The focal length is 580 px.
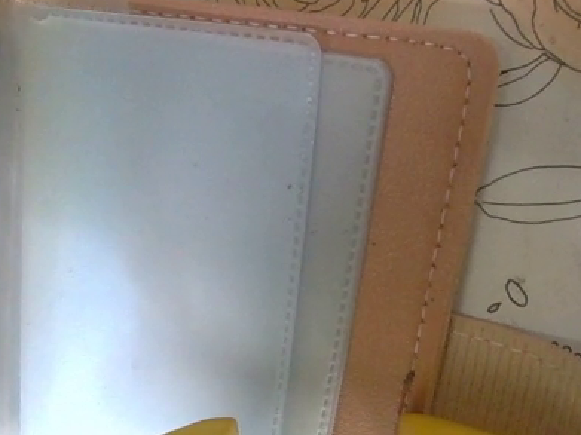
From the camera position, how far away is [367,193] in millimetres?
89

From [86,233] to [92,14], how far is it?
0.04 metres

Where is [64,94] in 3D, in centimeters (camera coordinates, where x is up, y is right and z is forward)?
(2.2, -4.0, 10.5)

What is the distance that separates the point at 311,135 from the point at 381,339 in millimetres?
34

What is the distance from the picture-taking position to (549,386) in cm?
8.4

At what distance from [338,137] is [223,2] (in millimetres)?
30

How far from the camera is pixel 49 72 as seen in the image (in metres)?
0.10

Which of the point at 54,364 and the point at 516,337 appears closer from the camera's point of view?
the point at 516,337

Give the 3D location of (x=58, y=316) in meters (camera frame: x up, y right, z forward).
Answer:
(-0.019, -0.045, 0.114)

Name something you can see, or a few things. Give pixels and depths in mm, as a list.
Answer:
- card holder (419,164): 85 mm

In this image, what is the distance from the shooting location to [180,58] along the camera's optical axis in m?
0.10

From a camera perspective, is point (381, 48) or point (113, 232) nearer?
point (381, 48)

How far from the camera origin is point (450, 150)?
0.275 feet

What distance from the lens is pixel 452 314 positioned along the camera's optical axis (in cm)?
8.9

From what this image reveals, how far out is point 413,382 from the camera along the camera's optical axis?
0.300 feet

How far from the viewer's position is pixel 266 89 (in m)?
0.09

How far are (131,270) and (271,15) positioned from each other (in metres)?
0.05
